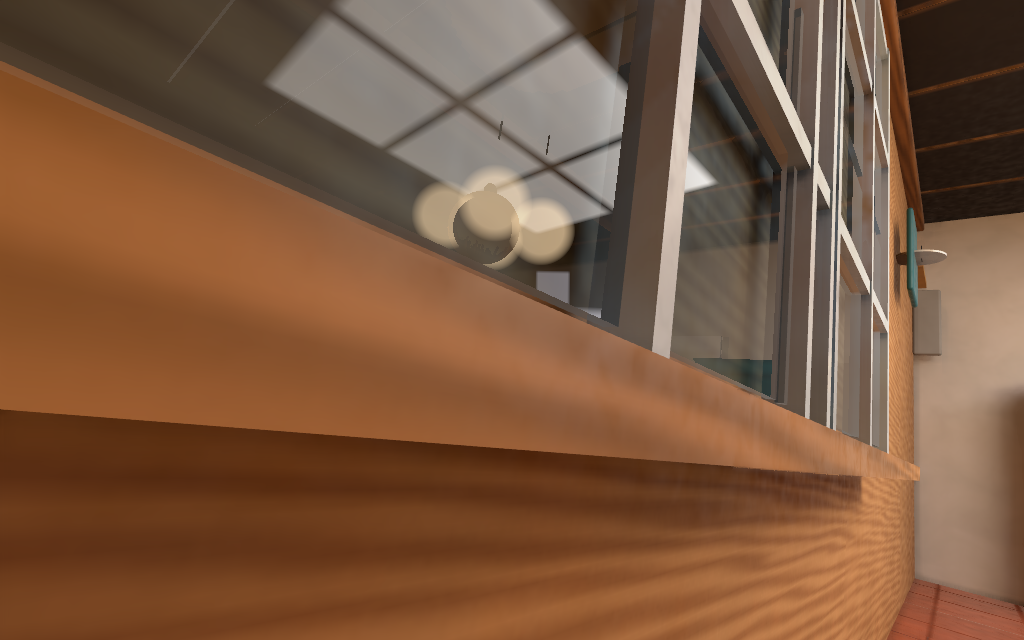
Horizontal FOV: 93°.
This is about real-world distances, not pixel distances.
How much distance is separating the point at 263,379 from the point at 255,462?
201mm

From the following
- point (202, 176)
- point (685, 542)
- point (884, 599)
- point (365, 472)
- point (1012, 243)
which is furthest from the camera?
point (1012, 243)

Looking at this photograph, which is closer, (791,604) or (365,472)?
(365,472)

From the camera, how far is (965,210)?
4.39 meters

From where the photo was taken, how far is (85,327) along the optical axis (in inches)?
3.19

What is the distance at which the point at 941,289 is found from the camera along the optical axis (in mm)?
4481

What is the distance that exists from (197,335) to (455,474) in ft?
1.01

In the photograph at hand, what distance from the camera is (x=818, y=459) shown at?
506mm

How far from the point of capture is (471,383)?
146 millimetres

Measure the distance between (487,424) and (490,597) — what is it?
32.0 cm

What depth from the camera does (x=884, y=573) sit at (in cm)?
249.4

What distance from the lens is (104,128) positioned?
0.08 metres

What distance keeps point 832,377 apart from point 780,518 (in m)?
0.32

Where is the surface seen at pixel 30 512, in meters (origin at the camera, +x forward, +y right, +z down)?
(0.204, -0.201, 0.080)

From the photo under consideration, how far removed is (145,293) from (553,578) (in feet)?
1.53

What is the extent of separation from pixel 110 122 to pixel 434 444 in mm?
305

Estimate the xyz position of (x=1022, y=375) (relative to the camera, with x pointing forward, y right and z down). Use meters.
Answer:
(4.008, 4.184, 0.455)

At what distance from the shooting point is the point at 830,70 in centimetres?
113.1

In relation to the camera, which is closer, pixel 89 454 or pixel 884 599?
pixel 89 454

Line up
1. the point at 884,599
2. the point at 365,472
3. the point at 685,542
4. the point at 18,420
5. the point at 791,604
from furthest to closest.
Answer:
the point at 884,599 > the point at 791,604 > the point at 685,542 > the point at 365,472 > the point at 18,420

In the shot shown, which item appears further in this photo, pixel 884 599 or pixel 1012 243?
pixel 1012 243

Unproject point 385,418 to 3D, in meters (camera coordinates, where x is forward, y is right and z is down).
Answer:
(0.123, -0.032, 0.025)

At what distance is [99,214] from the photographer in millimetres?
83
